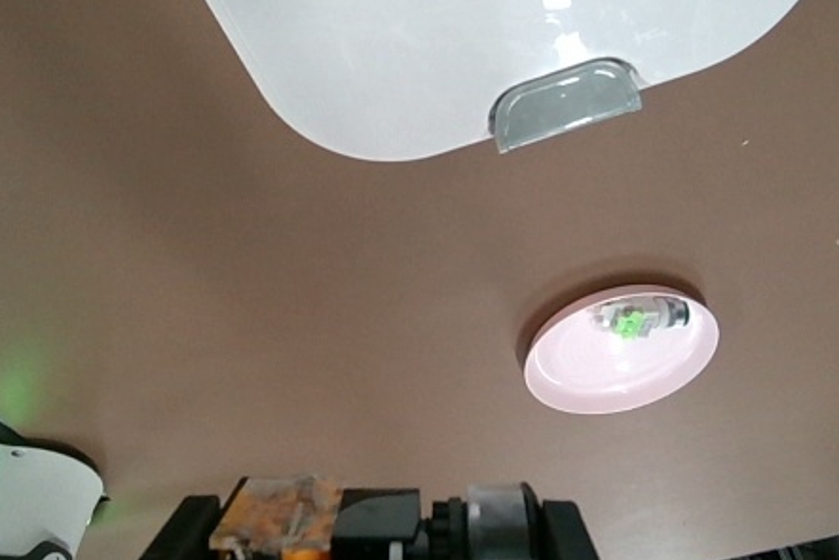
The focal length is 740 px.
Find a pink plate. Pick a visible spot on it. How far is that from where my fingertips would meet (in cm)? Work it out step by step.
Where the fingertips would meet: at (379, 553), depth ≈ 16.4 cm
Pink plate: at (623, 348), depth ≈ 69.4 cm
Ahead = object depth − fingertip depth = 69.4 − 16.4 = 53.0 cm
Right of the fingertips ≈ 19.7 cm
Down from the fingertips ≈ 0.6 cm
Distance = √(ahead² + right² + down²) = √(53.0² + 19.7² + 0.6²) = 56.5 cm
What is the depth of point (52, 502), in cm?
72.4
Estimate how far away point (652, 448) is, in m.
0.867
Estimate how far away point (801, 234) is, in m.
0.623
